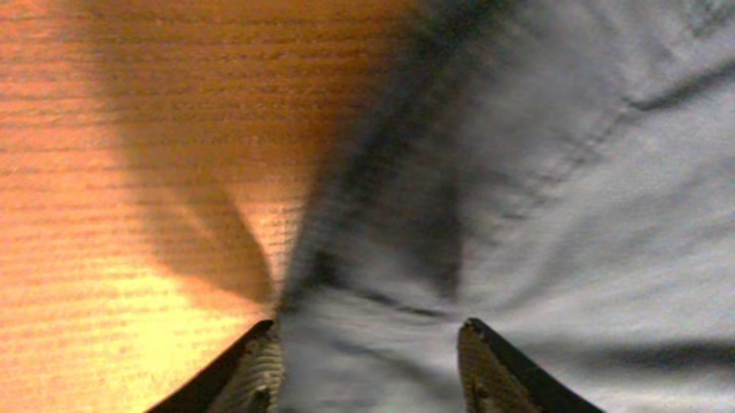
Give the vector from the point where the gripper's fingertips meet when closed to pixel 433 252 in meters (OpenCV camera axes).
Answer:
(0.018, -0.021, 0.007)

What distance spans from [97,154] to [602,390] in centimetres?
18.7

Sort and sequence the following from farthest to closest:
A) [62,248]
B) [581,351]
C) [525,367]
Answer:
[581,351]
[62,248]
[525,367]

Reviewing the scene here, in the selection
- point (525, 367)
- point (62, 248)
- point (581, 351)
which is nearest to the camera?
point (525, 367)

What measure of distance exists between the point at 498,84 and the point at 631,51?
3.3 centimetres

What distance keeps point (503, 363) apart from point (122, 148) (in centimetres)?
8.9

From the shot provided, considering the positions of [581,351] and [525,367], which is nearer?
[525,367]

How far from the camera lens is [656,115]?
0.10 metres

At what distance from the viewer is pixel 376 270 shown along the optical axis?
10.4cm

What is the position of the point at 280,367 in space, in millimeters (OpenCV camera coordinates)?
(-23, 42, 97)

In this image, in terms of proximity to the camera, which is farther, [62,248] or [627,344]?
[627,344]

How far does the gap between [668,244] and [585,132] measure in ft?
0.18

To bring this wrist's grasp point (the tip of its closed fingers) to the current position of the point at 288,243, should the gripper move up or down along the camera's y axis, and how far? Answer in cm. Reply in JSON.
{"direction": "up", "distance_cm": 2.4}

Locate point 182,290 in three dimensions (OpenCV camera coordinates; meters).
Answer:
(-0.049, 0.022, 0.097)

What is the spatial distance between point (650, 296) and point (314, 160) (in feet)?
0.40

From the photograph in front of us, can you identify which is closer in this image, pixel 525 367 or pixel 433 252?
pixel 525 367

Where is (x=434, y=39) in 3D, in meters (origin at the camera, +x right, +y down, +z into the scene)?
(0.014, -0.036, 0.080)

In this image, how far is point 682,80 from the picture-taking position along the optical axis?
9.3 centimetres

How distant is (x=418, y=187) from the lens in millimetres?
94

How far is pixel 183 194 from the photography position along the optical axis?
0.09m

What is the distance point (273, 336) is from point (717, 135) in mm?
130

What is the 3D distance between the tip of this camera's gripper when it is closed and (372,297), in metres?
0.01

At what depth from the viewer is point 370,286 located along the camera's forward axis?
106 mm

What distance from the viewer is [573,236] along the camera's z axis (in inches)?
4.25

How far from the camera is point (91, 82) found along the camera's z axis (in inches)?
2.88

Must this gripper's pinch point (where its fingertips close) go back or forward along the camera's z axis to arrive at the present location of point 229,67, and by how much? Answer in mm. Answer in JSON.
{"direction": "back", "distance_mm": 19}

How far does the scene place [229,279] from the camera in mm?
97
